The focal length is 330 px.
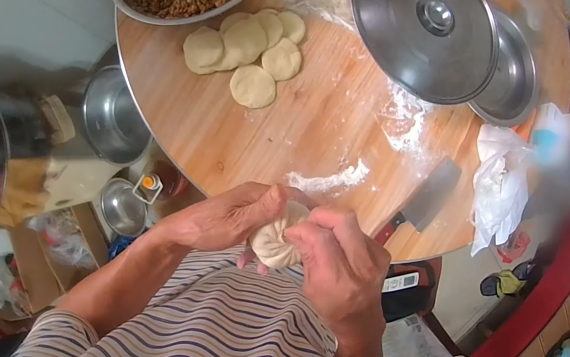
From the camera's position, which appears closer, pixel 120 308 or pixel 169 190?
pixel 120 308

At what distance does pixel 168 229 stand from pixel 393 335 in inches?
38.34

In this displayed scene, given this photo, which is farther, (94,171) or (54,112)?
(94,171)

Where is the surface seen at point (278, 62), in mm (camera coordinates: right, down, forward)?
(-11, -244, 655)

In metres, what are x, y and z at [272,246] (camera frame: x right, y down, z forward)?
(-0.011, 0.066, 0.312)

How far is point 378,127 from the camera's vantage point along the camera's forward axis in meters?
0.679

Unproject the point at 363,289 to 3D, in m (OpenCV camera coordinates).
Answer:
(0.070, 0.096, 0.267)

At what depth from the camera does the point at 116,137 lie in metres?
1.101

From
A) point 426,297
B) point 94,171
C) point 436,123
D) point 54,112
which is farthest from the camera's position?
point 94,171

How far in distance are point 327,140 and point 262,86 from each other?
0.176 meters

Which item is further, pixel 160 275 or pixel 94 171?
pixel 94 171

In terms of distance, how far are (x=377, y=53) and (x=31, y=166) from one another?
2.909 ft

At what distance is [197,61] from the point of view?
652 mm

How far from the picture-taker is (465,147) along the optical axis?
68.7cm

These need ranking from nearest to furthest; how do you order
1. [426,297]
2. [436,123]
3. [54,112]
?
[436,123]
[54,112]
[426,297]

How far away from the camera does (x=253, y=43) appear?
25.06 inches

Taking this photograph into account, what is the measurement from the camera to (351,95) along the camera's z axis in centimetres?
67.4

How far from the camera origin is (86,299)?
0.304 m

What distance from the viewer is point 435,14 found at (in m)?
0.563

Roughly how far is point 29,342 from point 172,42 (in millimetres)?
646

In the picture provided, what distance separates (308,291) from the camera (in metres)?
0.298

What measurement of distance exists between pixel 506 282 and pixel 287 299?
1.687 metres

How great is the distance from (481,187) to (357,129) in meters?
0.322
